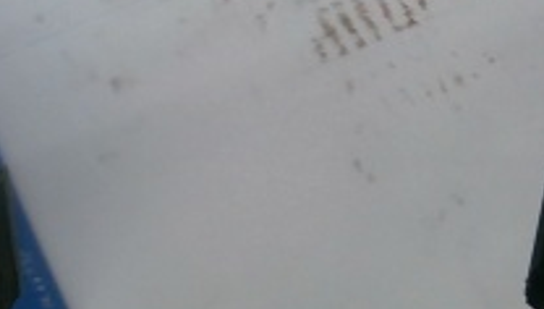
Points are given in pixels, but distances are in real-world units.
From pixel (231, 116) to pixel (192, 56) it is 4 cm.
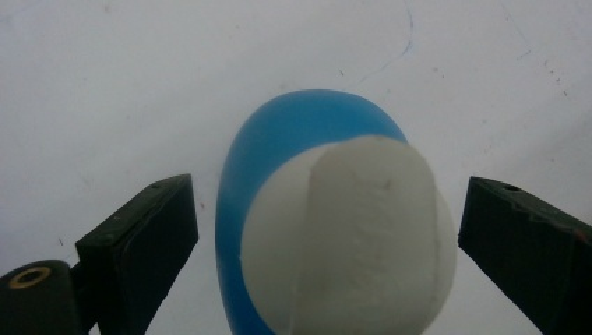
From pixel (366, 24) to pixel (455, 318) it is 24 cm.
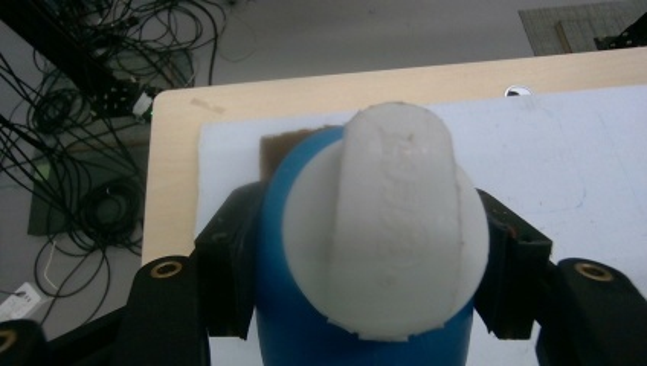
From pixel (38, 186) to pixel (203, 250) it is 154 cm.
